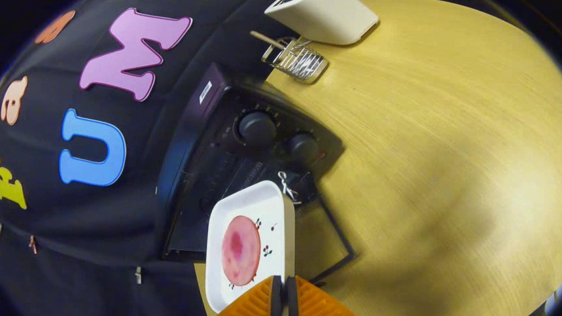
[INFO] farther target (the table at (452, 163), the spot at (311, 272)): the spot at (311, 272)
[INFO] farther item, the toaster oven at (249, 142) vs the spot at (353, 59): the spot at (353, 59)
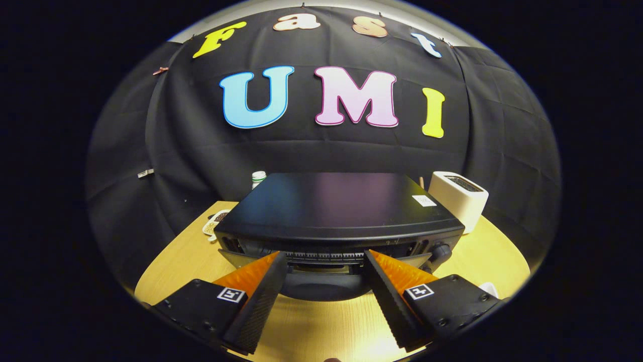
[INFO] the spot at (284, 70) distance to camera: 482 mm
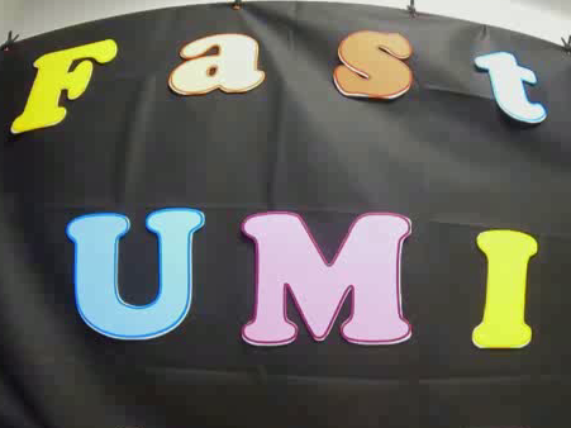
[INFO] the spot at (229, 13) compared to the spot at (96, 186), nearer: the spot at (96, 186)
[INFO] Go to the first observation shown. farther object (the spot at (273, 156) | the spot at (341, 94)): the spot at (341, 94)
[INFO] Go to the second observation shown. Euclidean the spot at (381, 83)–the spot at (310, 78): 302 mm
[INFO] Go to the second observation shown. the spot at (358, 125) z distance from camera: 615 mm
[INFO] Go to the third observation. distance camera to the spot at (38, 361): 782 mm
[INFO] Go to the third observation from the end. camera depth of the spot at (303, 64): 379 mm
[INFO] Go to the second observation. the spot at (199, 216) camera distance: 492 mm
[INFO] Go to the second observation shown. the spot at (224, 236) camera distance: 171 mm
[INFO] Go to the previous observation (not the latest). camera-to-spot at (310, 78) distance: 514 mm
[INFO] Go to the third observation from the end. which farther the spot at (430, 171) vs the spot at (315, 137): the spot at (315, 137)
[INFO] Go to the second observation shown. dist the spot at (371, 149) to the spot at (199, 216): 770 mm
